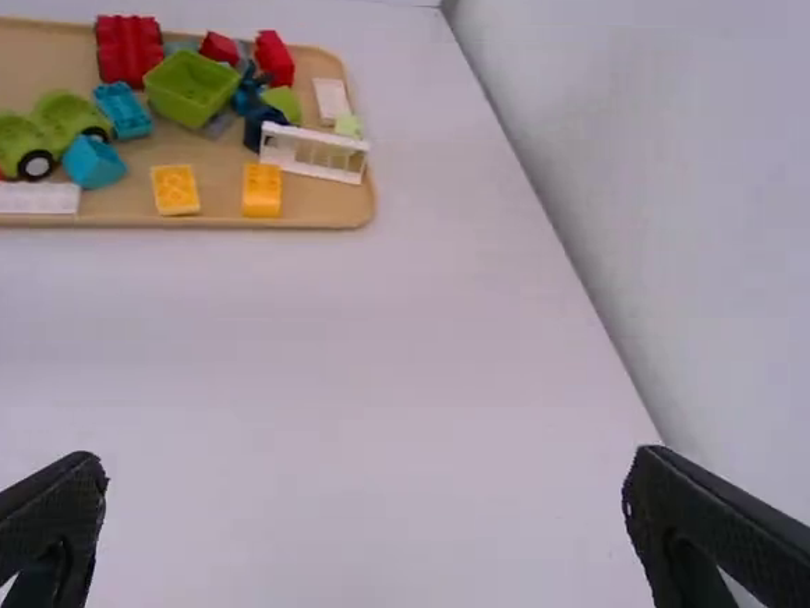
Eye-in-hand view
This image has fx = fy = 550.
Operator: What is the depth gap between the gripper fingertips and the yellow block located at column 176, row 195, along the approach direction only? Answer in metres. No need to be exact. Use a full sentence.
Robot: Counting only the direction the gripper points, the yellow block located at column 176, row 195 is ahead of the jaw tips by 0.35 m.
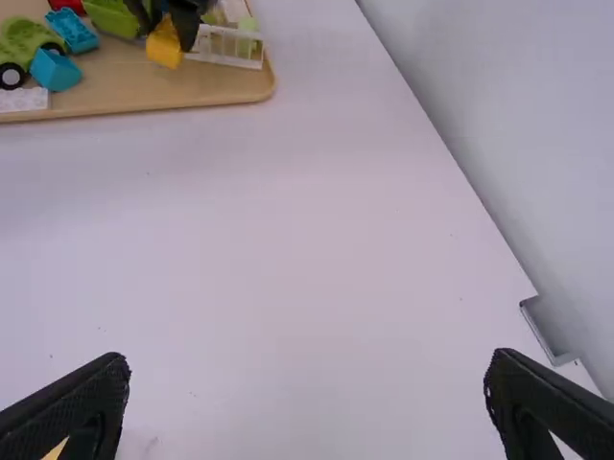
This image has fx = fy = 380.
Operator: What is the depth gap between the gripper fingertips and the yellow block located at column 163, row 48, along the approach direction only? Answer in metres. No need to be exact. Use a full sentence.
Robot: Counting only the direction the gripper points, the yellow block located at column 163, row 48 is ahead of the jaw tips by 0.35 m.
